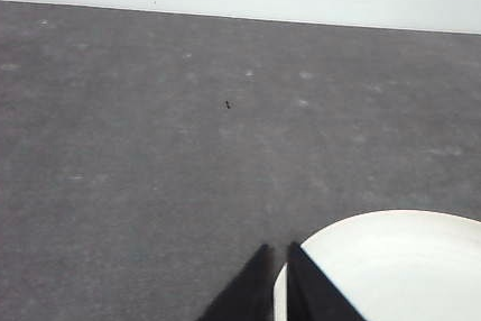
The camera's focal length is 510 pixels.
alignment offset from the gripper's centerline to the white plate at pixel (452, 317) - 10 cm right, 13 cm down
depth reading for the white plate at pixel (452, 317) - 29 cm
